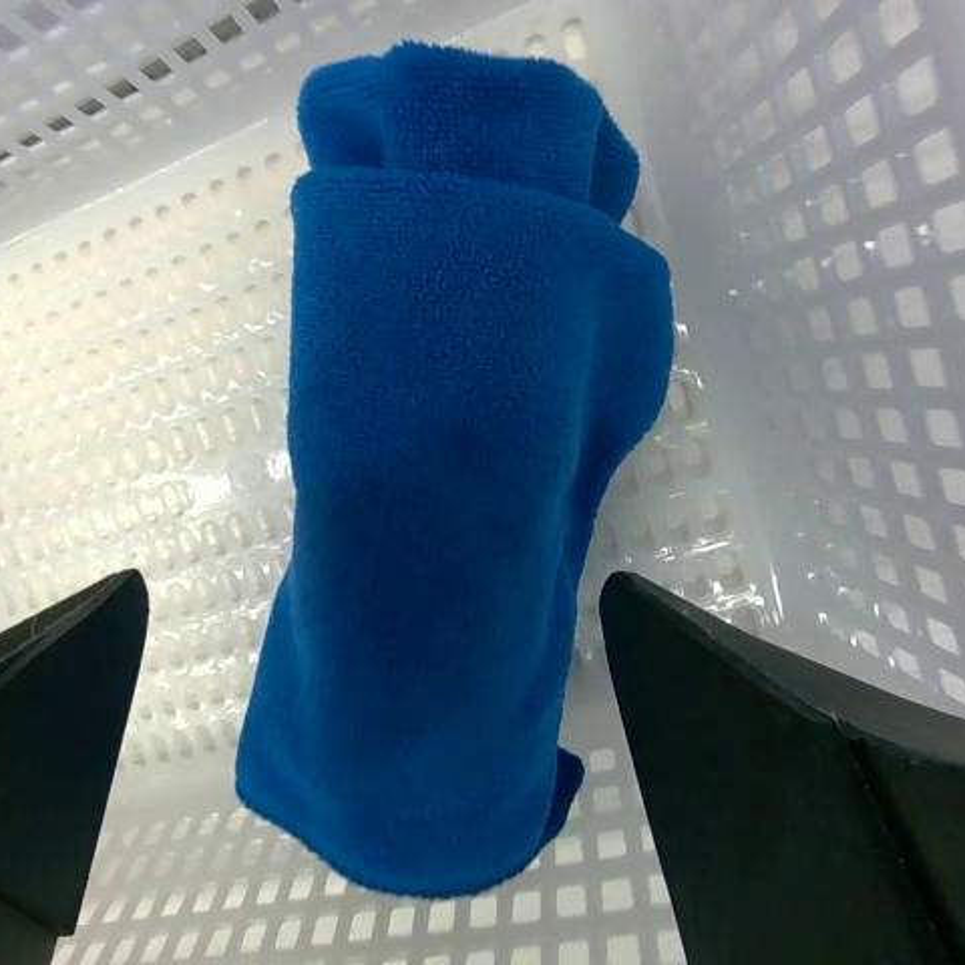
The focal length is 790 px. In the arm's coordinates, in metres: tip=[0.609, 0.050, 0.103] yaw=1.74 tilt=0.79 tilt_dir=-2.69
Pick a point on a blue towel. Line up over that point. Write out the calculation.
Blue towel: pixel (455, 463)
Spot straight below the gripper: (379, 584)
Gap right in the image ~ 0.015 m
Gap up in the image ~ 0.024 m
Image right, in the arm's axes = (cos(yaw), sin(yaw)) = (cos(1.74), sin(1.74)) = (-0.168, 0.986)
Image up, in the arm's axes = (-sin(yaw), cos(yaw)) = (-0.986, -0.168)
Move = gap right * image right + gap up * image up = 0.015 * (-0.168, 0.986) + 0.024 * (-0.986, -0.168) = (-0.026, 0.011) m
Goal = tip + move = (0.609, 0.050) + (-0.026, 0.011) = (0.583, 0.061) m
Distance to move = sqrt((-0.026)**2 + 0.011**2) = 0.028 m
Lined up already (within 0.02 m)? 0.028 >= 0.02, so no
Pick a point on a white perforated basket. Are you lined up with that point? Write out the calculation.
White perforated basket: pixel (23, 362)
Spot straight below the gripper: (379, 584)
Gap right in the image ~ -0.140 m
Gap up in the image ~ 0.047 m
Image right, in the arm's axes = (cos(yaw), sin(yaw)) = (cos(1.74), sin(1.74)) = (-0.168, 0.986)
Image up, in the arm's axes = (-sin(yaw), cos(yaw)) = (-0.986, -0.168)
Move = gap right * image right + gap up * image up = -0.140 * (-0.168, 0.986) + 0.047 * (-0.986, -0.168) = (-0.023, -0.146) m
Goal = tip + move = (0.609, 0.050) + (-0.023, -0.146) = (0.586, -0.096) m
Distance to move = sqrt((-0.023)**2 + (-0.146)**2) = 0.148 m
Lined up (within 0.02 m)? 0.148 >= 0.02, so no
